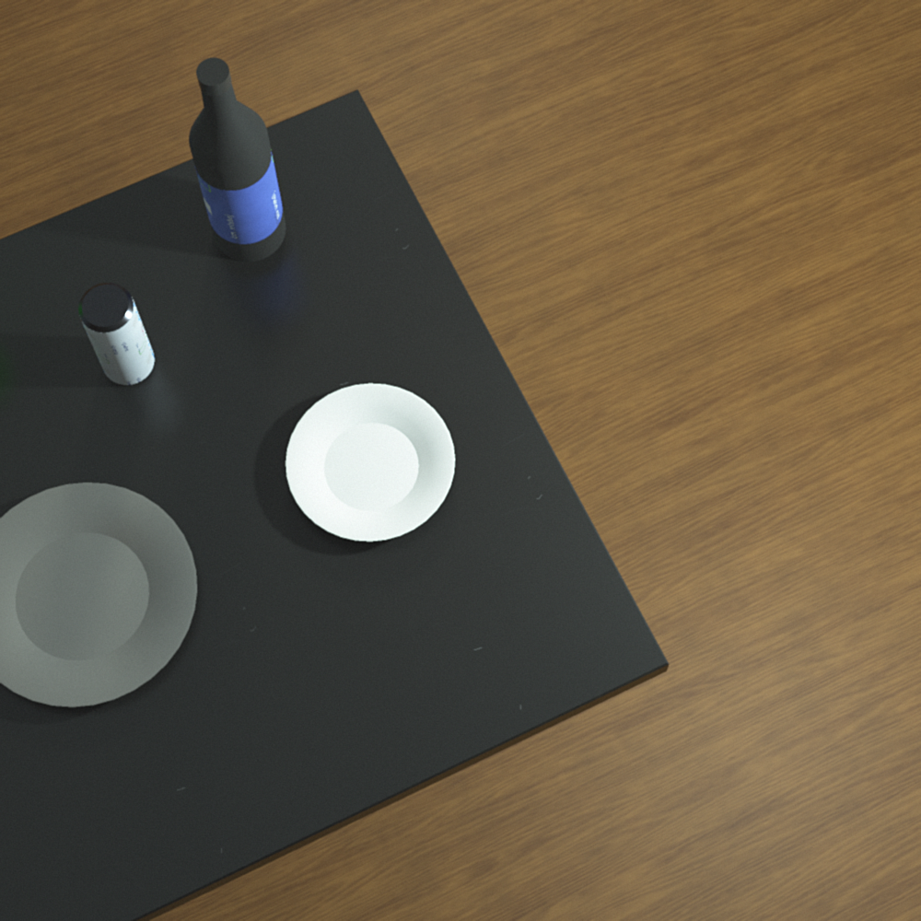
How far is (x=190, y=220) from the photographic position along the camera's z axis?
79.90 inches

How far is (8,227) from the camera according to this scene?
9.179 feet

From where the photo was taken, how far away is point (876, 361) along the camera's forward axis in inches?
106.57

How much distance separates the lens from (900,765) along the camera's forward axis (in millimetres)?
2498

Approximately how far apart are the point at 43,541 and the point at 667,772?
0.96 meters

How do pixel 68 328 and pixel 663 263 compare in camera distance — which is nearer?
pixel 68 328

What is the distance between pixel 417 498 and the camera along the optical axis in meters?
1.90

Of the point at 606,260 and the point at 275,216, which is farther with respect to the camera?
the point at 606,260

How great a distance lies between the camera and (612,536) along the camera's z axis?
2.62 m

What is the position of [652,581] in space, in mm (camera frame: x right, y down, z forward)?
(258, 163, 2592)

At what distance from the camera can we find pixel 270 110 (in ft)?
9.40

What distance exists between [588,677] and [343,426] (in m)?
0.35

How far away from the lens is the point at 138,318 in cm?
187.6

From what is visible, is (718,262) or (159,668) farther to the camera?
(718,262)

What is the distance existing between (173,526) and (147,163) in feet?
3.56

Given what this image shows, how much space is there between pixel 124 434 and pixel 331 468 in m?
0.21

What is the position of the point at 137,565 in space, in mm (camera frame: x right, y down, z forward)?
(-316, 103, 1886)
